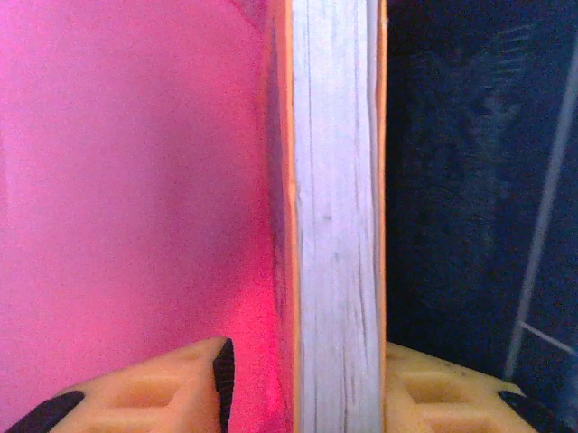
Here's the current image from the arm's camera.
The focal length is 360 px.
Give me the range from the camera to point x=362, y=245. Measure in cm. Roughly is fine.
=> Roughly 6 cm.
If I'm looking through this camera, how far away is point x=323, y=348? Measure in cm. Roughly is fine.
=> Roughly 6 cm.
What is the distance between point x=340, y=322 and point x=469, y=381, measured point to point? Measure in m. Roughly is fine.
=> Roughly 0.03 m.
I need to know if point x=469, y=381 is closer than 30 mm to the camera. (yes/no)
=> No.
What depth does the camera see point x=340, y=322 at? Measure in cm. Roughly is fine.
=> Roughly 6 cm.
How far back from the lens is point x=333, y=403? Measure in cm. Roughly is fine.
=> Roughly 6 cm.
